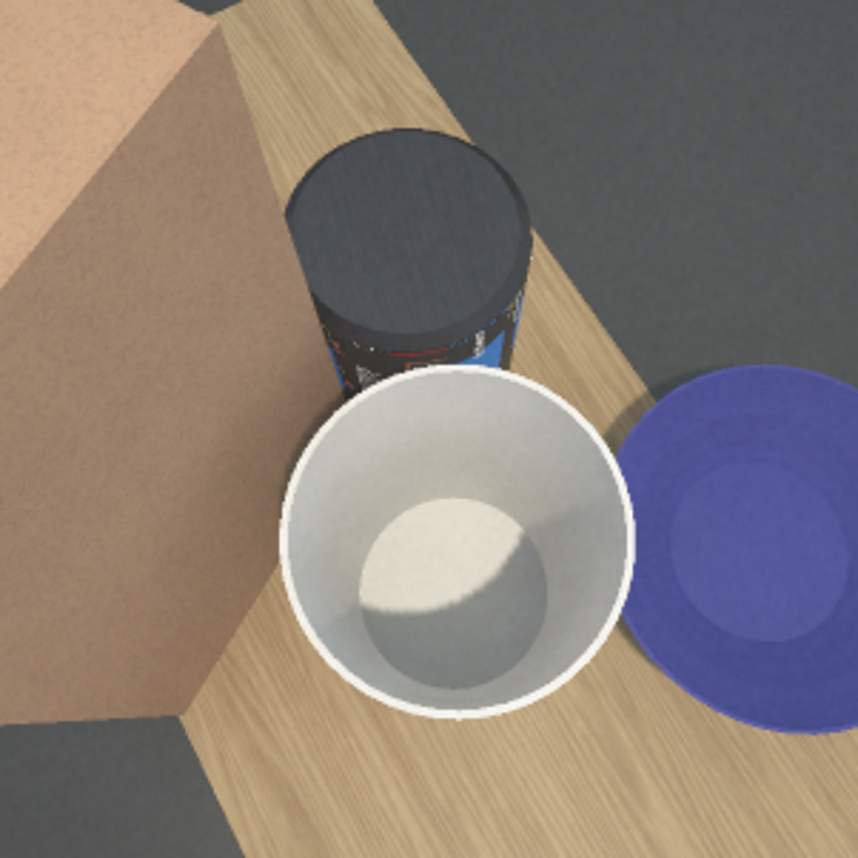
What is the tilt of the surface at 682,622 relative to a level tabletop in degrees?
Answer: 41
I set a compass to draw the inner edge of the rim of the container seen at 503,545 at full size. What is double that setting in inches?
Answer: 3
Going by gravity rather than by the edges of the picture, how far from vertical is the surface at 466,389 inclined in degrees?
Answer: 1
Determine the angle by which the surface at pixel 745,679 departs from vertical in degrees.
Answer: 48
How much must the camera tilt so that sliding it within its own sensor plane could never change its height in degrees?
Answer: 17
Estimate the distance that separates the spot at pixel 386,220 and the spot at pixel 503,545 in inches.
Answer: 5
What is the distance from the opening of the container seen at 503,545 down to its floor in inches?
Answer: 5
